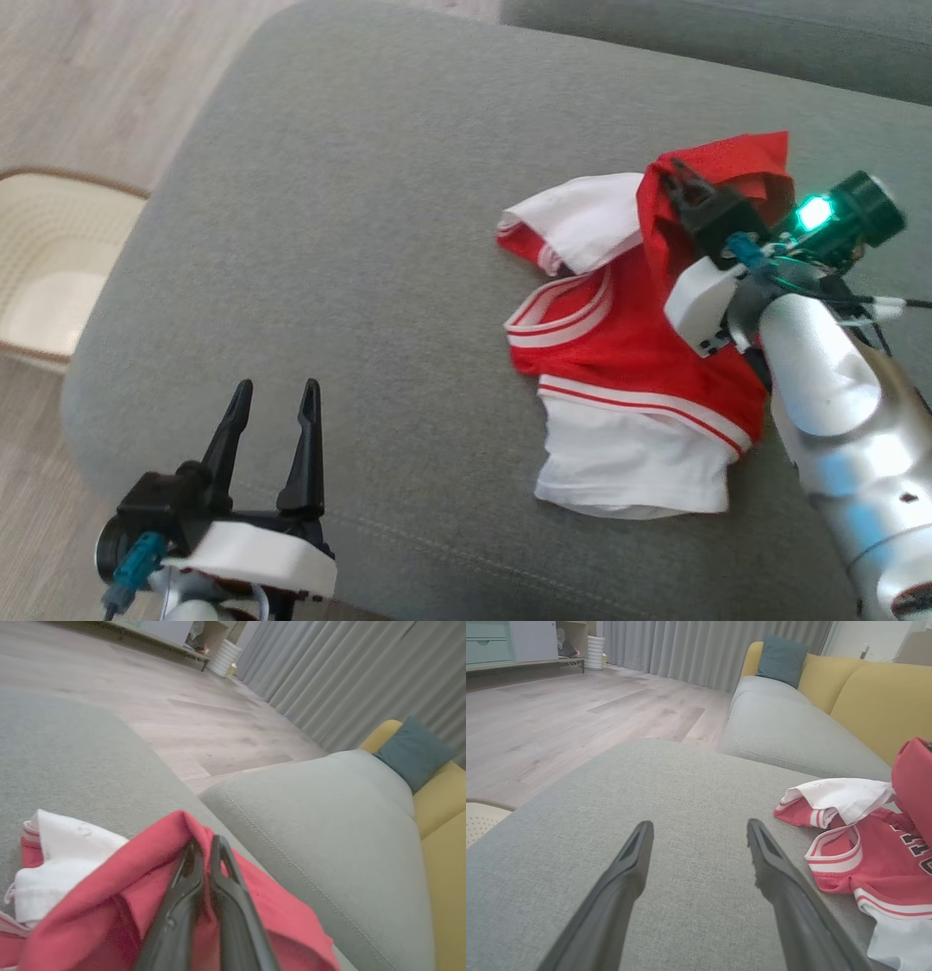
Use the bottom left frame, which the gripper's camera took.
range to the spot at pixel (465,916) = 59.1 cm
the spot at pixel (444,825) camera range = 119.8 cm
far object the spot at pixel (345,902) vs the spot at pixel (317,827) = the spot at pixel (317,827)
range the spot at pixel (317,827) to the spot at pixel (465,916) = 39.7 cm
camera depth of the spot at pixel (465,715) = 281.5 cm
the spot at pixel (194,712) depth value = 183.1 cm
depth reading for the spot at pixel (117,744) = 37.9 cm
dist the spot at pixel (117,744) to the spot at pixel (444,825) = 137.1 cm
